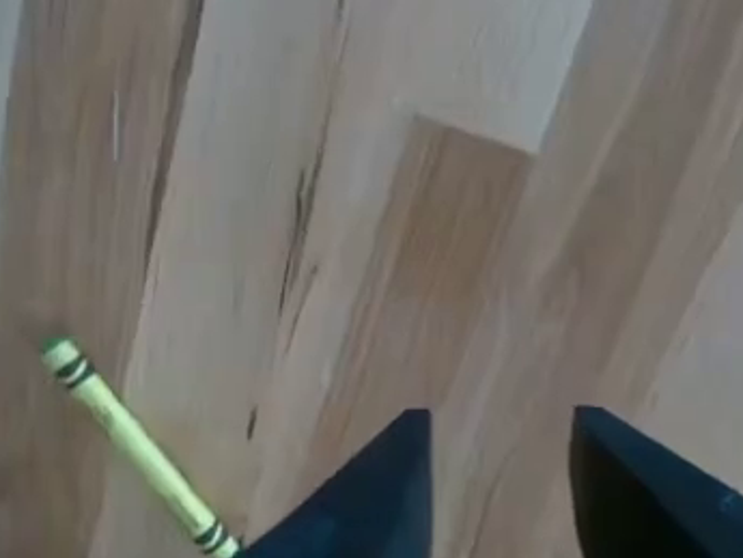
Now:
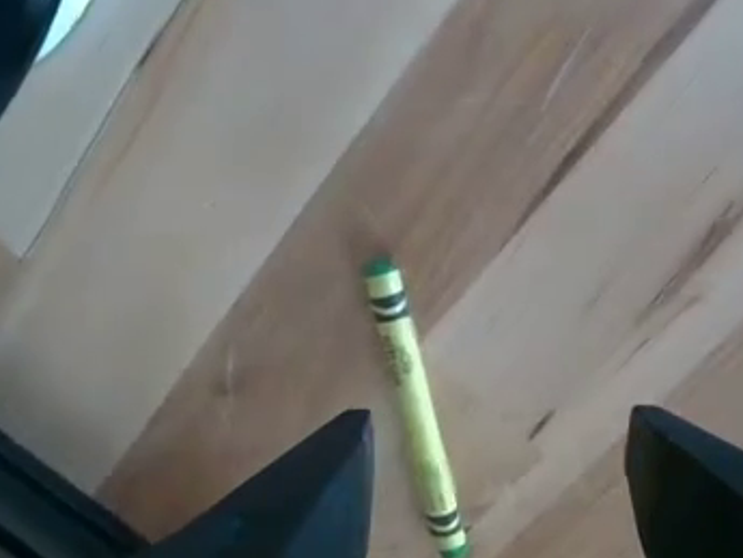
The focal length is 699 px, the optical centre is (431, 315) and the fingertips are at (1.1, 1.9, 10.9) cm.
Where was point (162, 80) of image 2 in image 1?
out of view
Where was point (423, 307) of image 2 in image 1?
[109, 361]
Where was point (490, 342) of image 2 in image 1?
[173, 370]
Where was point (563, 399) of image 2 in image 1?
[258, 392]
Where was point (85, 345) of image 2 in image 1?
out of view
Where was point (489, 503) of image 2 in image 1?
[247, 508]
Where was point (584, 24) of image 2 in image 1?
[112, 74]
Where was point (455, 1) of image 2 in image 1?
[5, 104]
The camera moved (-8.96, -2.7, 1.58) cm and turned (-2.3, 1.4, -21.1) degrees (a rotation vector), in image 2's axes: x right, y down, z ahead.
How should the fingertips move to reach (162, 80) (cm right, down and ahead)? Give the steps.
In image 1: out of view, so can't triangulate
Depth ≈ 16.8 cm
Right of the camera = (x - centre x) · depth / focal length = (162 - 431) · 16.8 / 699 = -6.5 cm
Down from the camera = (y - centre y) · depth / focal length = (80 - 315) · 16.8 / 699 = -5.6 cm
Offset = (right, down, depth) - fingertips = (-6.5, -5.6, 16.8) - (1.1, 1.9, 10.9) = (-7.6, -7.5, 5.9) cm
Would closing now pinch that exact spot? no
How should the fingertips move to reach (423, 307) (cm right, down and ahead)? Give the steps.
In image 1: (109, 361)
Lens distortion: small
With the camera's turn undone = (109, 361) rotated by (2.3, -1.4, 21.1) degrees = (98, 210)
Disparity in x = 98 - 423 = -325 px
Pixels from centre = 98 - 431 = -333 px
Depth = (focal length · move right - pixels from centre · move ahead) / disparity = (699 · (-8.96) - (-333) · 1.58) / (-325) = (-6263.04 - (-526.14)) / (-325) = -5736.9 / (-325) = 17.7 cm
Right of the camera = (x - centre x) · depth / focal length = (423 - 431) · 17.7 / 699 = -0.2 cm
Down from the camera = (y - centre y) · depth / focal length = (307 - 315) · 17.7 / 699 = -0.2 cm
Offset = (right, down, depth) - fingertips = (-0.2, -0.2, 17.7) - (1.1, 1.9, 10.9) = (-1.3, -2.1, 6.8) cm
Would closing now pinch that exact spot? no
